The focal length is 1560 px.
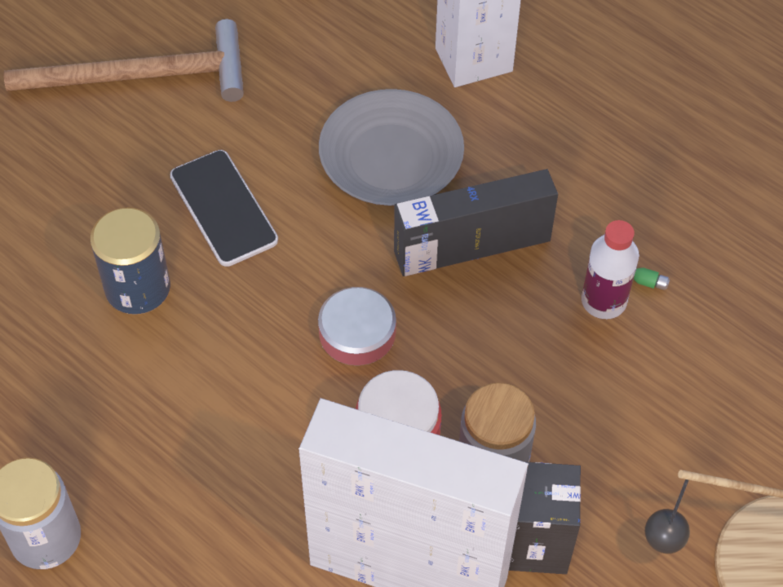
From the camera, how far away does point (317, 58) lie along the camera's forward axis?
1.948 meters

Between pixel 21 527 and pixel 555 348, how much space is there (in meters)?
0.605

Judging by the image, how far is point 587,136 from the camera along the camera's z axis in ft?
6.185

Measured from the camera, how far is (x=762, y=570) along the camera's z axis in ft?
5.176

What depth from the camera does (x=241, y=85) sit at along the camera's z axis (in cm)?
189.8

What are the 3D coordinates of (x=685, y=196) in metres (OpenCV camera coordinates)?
(0.346, -0.114, 1.839)

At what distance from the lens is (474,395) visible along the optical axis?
62.51 inches

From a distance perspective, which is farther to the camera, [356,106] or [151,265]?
[356,106]

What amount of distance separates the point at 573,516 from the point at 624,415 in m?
0.226

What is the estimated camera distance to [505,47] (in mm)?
1893

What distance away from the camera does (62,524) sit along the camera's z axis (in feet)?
5.029

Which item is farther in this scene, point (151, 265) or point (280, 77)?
point (280, 77)

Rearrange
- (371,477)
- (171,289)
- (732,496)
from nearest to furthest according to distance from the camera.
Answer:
1. (371,477)
2. (732,496)
3. (171,289)

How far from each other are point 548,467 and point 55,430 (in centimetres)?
53.5

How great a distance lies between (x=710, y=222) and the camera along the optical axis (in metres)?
1.820

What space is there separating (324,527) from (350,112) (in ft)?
1.915

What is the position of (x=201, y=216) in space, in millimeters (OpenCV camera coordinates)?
(-220, -89, 1810)

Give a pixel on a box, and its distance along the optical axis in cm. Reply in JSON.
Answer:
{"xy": [474, 222], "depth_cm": 172.3}
